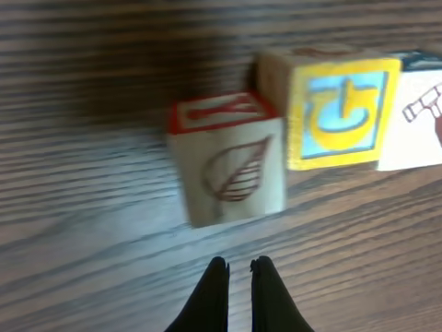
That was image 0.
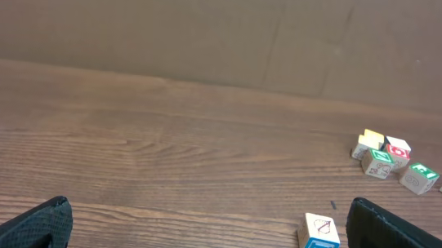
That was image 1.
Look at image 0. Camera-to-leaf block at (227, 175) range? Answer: 7.6 cm
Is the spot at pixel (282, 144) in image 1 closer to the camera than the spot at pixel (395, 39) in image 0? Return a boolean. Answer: false
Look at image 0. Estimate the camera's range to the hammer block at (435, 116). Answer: 8.2 cm
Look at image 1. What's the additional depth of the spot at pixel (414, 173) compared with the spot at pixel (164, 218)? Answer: 10.9 cm
